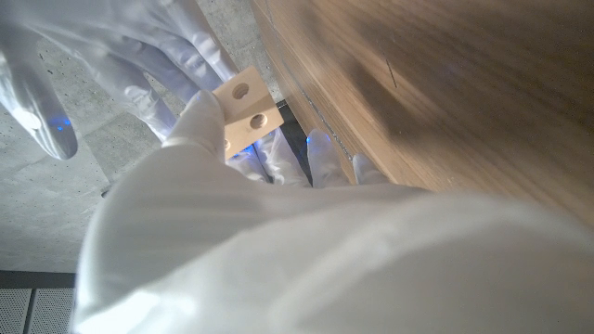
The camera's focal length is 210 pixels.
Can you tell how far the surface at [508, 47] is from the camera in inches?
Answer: ~3.4 in
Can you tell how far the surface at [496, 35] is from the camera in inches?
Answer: ~3.5 in
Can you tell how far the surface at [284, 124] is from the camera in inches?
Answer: ~31.1 in
